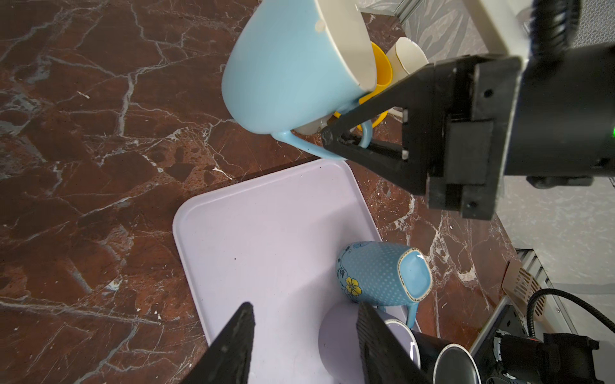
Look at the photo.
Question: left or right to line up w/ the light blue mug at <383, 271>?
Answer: right

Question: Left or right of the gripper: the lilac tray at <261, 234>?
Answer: left

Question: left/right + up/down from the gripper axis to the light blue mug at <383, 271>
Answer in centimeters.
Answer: right 9.0, then down 9.9

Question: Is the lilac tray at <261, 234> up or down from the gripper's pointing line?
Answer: down

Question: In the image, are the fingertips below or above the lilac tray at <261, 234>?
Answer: below

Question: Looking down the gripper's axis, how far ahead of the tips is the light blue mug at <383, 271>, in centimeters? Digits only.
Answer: 12.0

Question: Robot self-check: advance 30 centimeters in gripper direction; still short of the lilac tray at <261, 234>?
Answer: no

